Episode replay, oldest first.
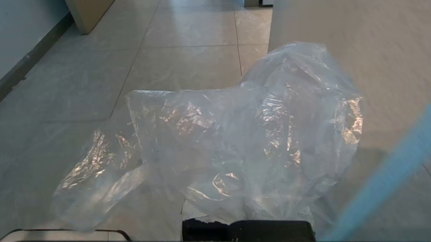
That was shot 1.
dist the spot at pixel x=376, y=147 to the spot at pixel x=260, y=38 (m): 1.38
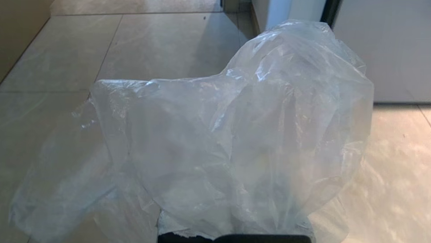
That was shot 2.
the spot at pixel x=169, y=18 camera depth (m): 1.48
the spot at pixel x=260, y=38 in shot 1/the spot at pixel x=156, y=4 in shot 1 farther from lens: spot at pixel x=156, y=4 in shot 1
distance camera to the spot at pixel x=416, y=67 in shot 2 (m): 0.94
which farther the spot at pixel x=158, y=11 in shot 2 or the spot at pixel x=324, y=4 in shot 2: spot at pixel x=158, y=11 in shot 2
